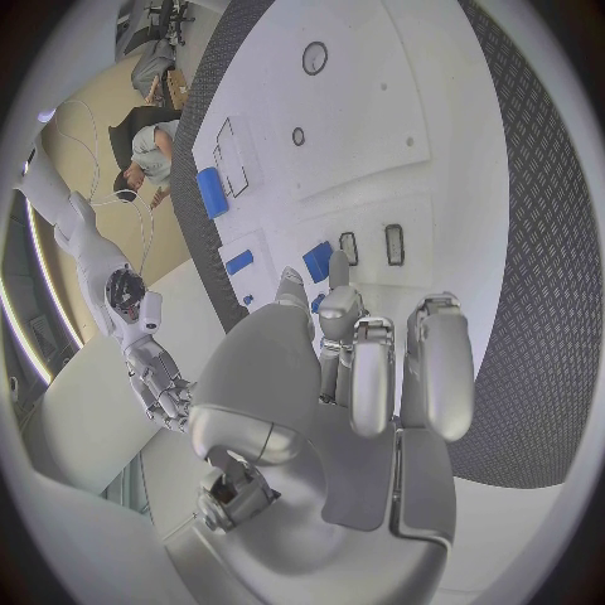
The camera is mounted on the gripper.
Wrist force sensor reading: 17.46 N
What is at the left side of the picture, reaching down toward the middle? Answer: A white robot arm with a hand.
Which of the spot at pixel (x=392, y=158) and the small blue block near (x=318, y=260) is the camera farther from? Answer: the small blue block near (x=318, y=260)
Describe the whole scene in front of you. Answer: A large silvery robot hand fills the lower middle of the view, reaching over a white surface with blue blocks and dark-outlined shapes on it. Another robot arm with a jointed hand is on the left. Beyond it, a person in a light top appears near the upper left, and dark patterned material borders the white surface.
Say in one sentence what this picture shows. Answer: A robot hand reaches over a white board with blue pieces and outlined shapes, with another robot arm and a person off to the left.
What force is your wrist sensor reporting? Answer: My wrist sensor is reporting 17.46 N.
